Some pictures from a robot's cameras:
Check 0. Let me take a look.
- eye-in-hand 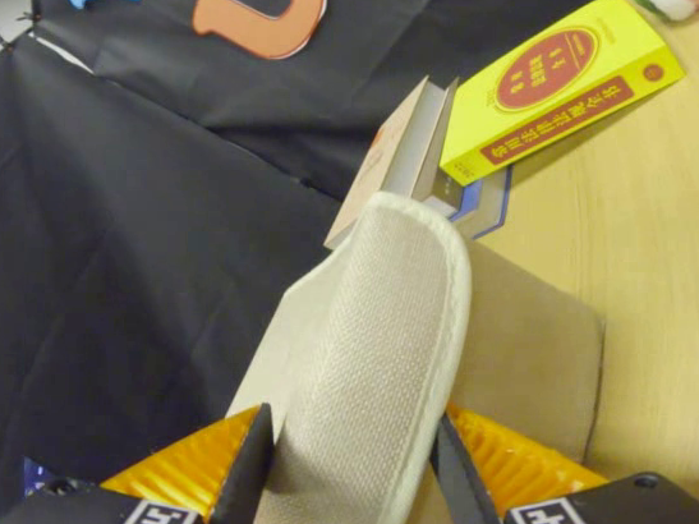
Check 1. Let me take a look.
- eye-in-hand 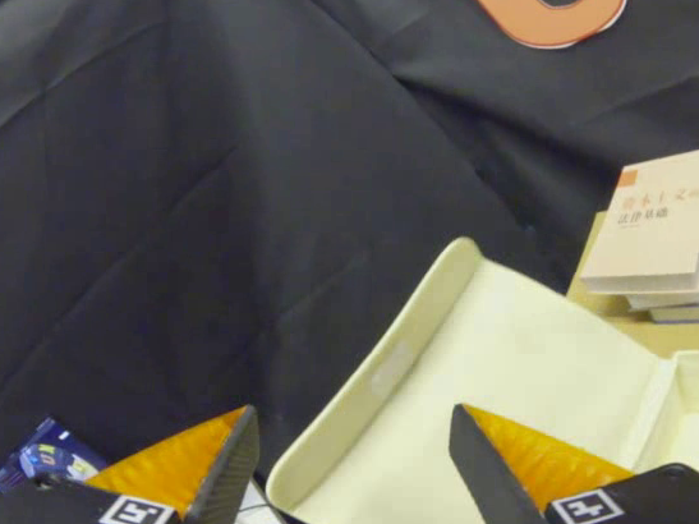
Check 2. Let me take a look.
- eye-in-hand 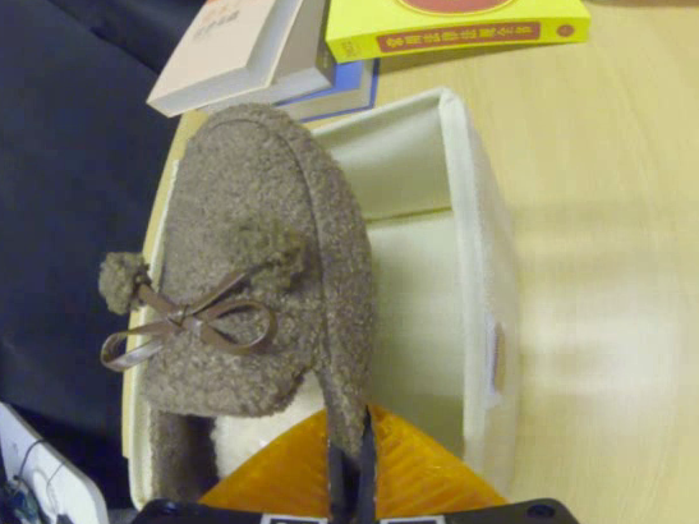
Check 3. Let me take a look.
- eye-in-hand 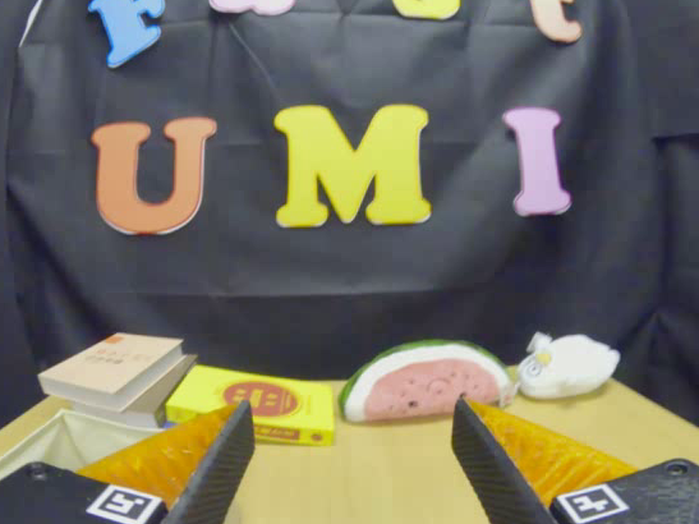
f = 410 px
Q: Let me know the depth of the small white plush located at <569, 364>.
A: ~25.6 in
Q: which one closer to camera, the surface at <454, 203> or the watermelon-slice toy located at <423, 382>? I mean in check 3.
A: the watermelon-slice toy located at <423, 382>
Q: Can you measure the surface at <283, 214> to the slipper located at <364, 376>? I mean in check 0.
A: ~39.0 in
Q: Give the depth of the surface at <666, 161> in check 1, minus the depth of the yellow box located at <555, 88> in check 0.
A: 7.8 in
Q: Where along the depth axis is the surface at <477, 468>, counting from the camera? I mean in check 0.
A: ~3.7 in
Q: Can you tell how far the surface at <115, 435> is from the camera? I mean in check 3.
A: ~14.3 in
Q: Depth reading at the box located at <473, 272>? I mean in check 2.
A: ~5.8 in
